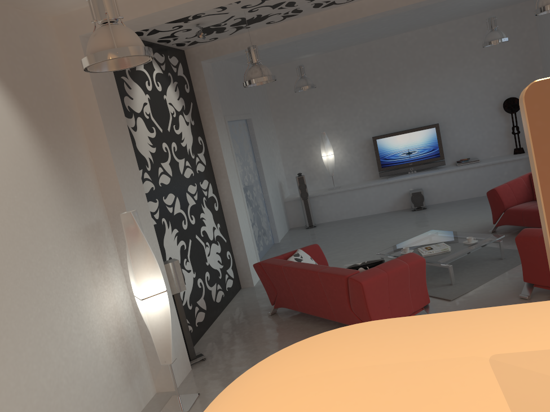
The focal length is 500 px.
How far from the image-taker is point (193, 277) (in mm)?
5956

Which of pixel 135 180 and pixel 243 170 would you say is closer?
pixel 135 180

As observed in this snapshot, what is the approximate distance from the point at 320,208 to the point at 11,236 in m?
7.83

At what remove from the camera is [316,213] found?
10766 mm

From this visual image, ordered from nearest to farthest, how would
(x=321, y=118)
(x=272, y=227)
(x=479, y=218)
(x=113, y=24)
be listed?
(x=113, y=24)
(x=479, y=218)
(x=272, y=227)
(x=321, y=118)

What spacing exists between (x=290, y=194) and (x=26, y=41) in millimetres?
7944

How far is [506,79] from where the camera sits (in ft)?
32.7

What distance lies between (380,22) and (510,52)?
3.32 m

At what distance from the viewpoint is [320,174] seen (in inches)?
441

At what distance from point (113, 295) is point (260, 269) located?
1.88 metres

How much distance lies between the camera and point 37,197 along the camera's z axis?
370 cm

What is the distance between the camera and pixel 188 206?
6162 mm

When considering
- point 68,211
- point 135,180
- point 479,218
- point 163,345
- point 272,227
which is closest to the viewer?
point 68,211

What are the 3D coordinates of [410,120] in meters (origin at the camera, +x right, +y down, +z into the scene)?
(2.85, -1.80, 10.53)

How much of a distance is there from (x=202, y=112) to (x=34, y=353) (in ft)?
14.3

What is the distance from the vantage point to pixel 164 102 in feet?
19.8

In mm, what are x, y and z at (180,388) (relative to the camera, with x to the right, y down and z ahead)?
(-896, 1732, 4752)

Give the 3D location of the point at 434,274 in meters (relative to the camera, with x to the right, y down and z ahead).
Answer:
(1.99, 0.85, 6.22)

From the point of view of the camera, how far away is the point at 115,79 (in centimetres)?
504

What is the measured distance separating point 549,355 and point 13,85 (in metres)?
3.87

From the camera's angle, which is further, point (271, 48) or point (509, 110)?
point (509, 110)

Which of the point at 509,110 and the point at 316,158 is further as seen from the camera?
the point at 316,158

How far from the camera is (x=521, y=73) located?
9.88m
